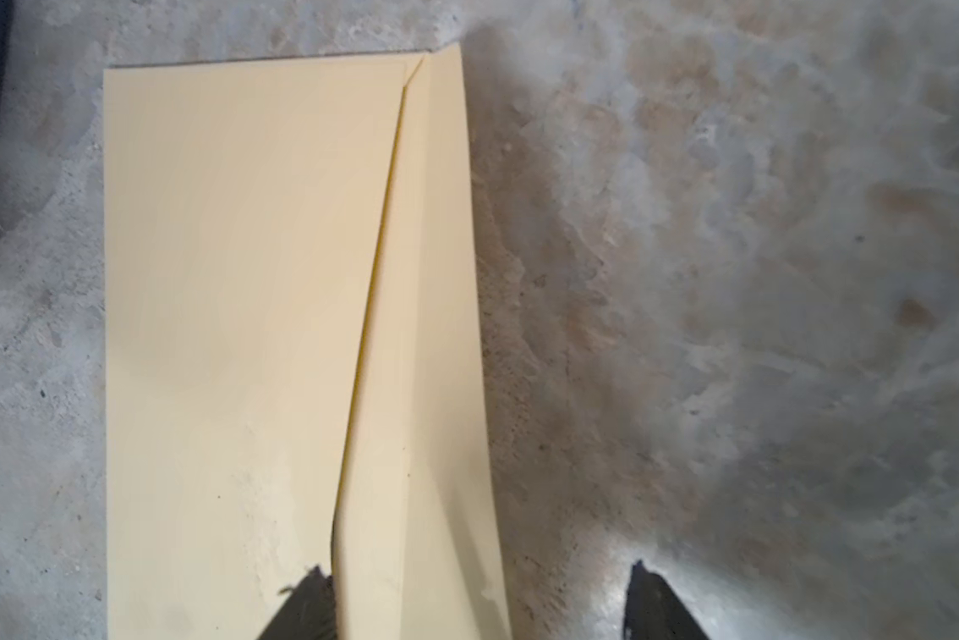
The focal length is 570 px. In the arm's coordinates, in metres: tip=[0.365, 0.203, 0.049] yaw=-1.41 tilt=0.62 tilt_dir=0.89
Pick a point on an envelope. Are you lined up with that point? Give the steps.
Envelope: pixel (297, 396)
Spot straight below the gripper: (535, 528)
Offset right in the picture ≈ -0.061 m
Offset up in the picture ≈ 0.023 m
Picture right, in the arm's axes = (cos(yaw), sin(yaw)) = (cos(-1.41), sin(-1.41)) = (0.160, -0.987)
Picture up, in the arm's axes = (-sin(yaw), cos(yaw)) = (0.987, 0.160)
Move = offset right × picture right + offset up × picture up = -0.061 × (0.160, -0.987) + 0.023 × (0.987, 0.160) = (0.013, 0.064) m
Goal = tip + move = (0.365, 0.203) + (0.013, 0.064) = (0.378, 0.267) m
Distance to move = √(0.013² + 0.064²) = 0.065 m
Lined up (within 0.02 m)? 0.065 ≥ 0.02, so no
